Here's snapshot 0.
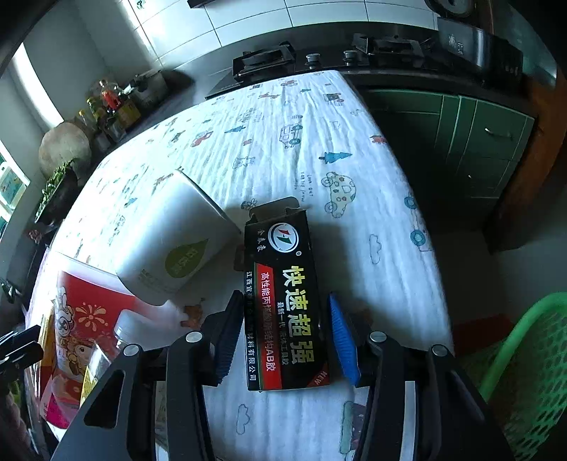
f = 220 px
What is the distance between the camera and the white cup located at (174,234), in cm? About 12.4 cm
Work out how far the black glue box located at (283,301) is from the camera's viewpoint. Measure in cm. About 11.5 cm
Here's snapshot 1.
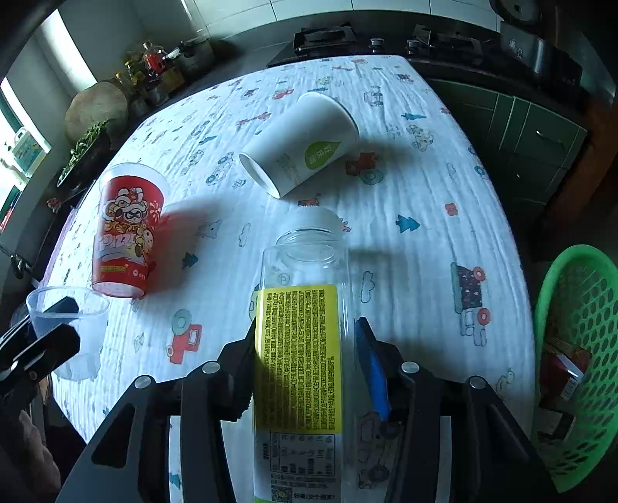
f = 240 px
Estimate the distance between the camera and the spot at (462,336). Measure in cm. About 12.3 cm
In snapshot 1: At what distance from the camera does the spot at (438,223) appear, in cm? About 16.2 cm
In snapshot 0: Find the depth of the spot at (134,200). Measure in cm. About 26.6 cm
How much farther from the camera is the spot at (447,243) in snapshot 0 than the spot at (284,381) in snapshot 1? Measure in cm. 74.3 cm
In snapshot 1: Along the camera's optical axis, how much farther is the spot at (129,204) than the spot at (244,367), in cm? About 8.9 cm
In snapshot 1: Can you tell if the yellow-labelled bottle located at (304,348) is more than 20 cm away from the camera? No
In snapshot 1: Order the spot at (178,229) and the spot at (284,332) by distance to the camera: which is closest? The spot at (284,332)
